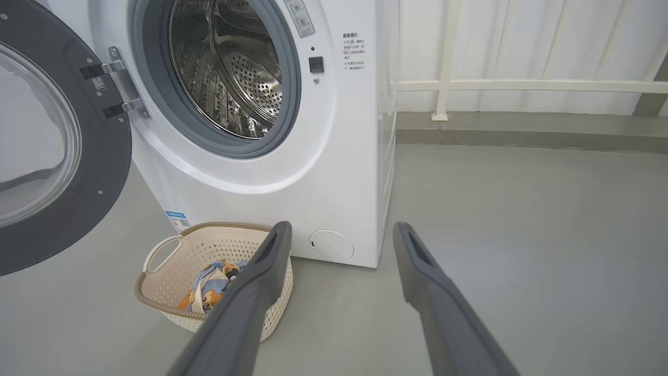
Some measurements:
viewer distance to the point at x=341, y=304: 53.8 centimetres
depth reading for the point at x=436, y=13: 94.6 centimetres
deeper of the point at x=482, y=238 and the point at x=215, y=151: the point at x=482, y=238
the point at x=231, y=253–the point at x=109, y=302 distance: 32.2 centimetres
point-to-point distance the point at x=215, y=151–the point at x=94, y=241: 65.0 centimetres
